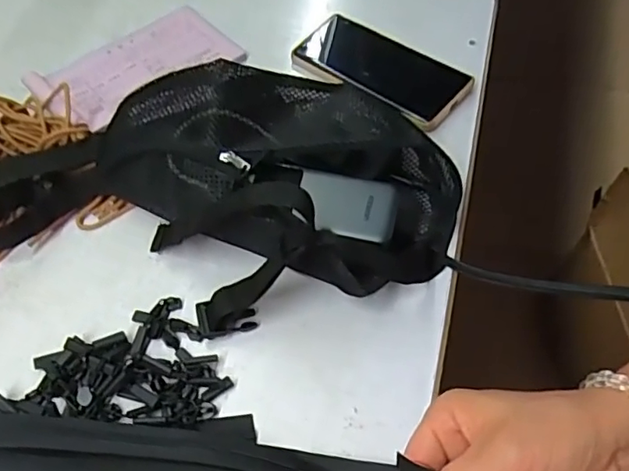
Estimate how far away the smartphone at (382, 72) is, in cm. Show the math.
Edge pixels: (307, 36), (457, 105)
Real size across the line of sight ≈ 15.7 cm
Size in the image = √((457 − 307)² + (105 − 36)²) = 165 px
Focal length ≈ 560 px
Depth = focal length × real size ÷ size in the image = 560 × 15.7 ÷ 165 = 53.3 cm
